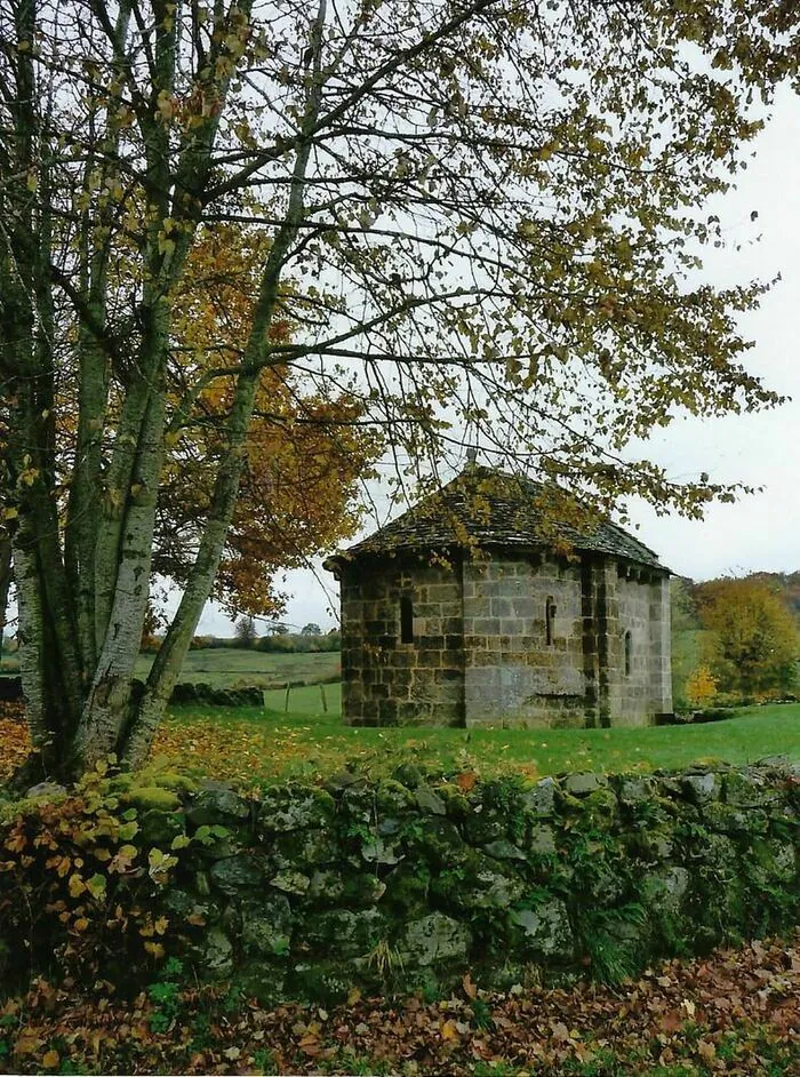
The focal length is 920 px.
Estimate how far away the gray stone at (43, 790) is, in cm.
635.5
